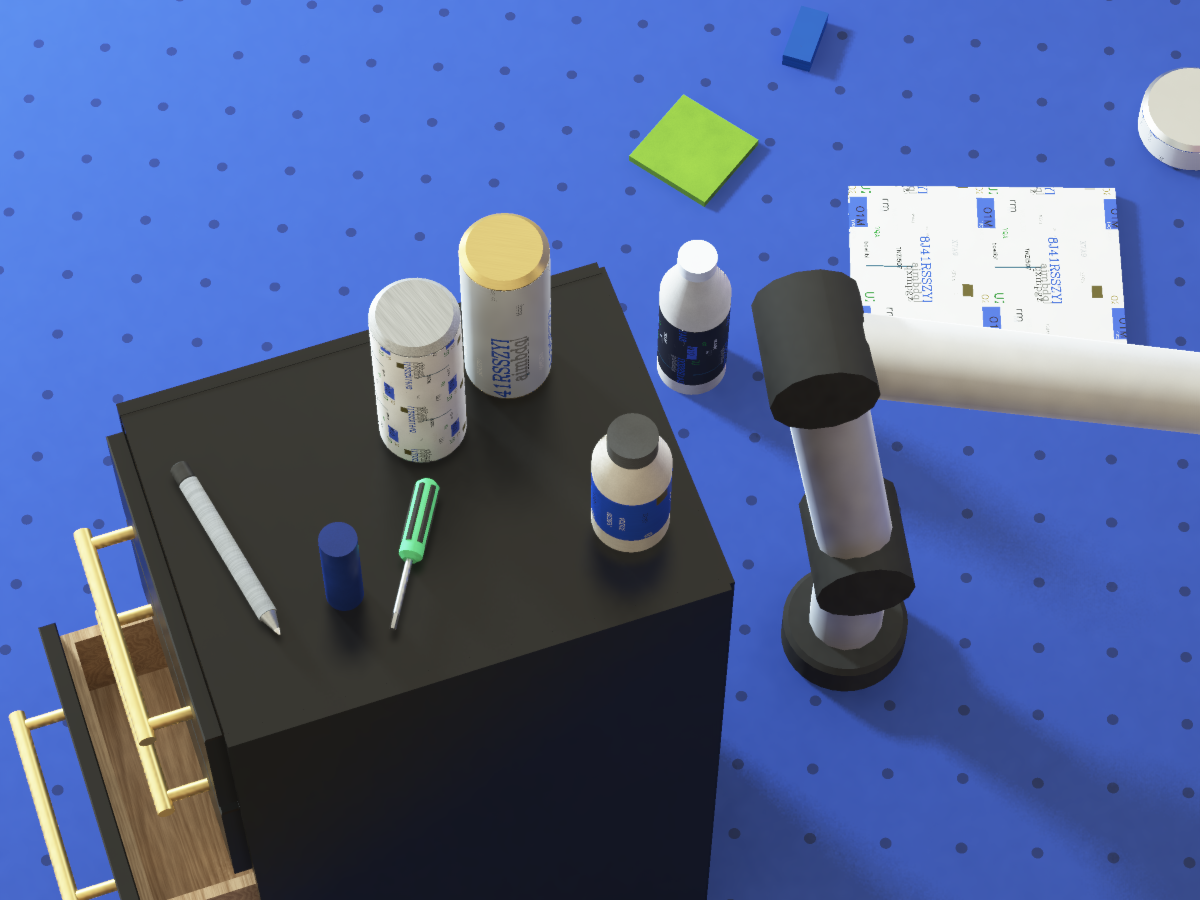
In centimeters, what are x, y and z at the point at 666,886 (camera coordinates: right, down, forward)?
(4.7, 30.7, 243.7)

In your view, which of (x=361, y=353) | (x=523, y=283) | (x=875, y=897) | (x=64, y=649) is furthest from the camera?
(x=875, y=897)

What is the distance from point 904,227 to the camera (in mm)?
2814

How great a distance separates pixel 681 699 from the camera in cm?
216.5

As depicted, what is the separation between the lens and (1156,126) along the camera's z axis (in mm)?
2834

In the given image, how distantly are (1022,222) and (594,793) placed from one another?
782 mm

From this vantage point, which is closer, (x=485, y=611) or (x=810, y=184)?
(x=485, y=611)

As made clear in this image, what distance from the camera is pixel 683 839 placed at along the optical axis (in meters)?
2.371

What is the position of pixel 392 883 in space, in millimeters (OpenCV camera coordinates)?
(-135, 283, 2260)

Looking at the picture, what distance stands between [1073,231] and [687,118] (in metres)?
0.331

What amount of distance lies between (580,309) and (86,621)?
0.669 m

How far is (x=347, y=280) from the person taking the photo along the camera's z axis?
2.799m

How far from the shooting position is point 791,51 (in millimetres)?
2894

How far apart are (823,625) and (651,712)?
44.1cm

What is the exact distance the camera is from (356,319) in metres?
2.782

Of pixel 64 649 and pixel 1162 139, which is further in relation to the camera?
pixel 1162 139

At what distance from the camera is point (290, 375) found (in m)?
2.122
